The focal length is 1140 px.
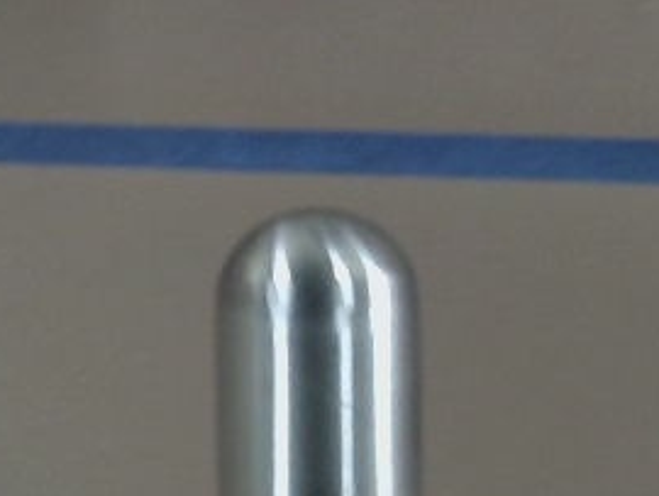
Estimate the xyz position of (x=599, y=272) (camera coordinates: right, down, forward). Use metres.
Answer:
(0.062, 0.006, 0.267)

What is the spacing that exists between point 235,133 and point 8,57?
0.201ft

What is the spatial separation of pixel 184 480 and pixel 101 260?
0.189 ft

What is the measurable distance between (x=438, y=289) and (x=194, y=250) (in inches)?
2.33

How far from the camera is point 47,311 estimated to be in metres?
0.28

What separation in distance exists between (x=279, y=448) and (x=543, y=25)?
17.2 centimetres

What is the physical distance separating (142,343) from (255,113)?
6.2 cm

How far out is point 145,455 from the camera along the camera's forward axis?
27.1 centimetres

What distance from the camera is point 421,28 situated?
277mm

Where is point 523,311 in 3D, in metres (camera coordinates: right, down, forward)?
(0.045, 0.015, 0.268)

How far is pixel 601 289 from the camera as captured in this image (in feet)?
0.88

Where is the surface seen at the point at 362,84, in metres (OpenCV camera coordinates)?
(0.008, -0.039, 0.276)

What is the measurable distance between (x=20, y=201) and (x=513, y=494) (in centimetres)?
13.9

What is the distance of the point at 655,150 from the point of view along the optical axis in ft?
0.88

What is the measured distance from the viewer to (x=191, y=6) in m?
0.28

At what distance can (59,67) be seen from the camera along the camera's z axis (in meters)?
0.28

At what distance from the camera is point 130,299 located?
275 mm

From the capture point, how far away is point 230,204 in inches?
10.84
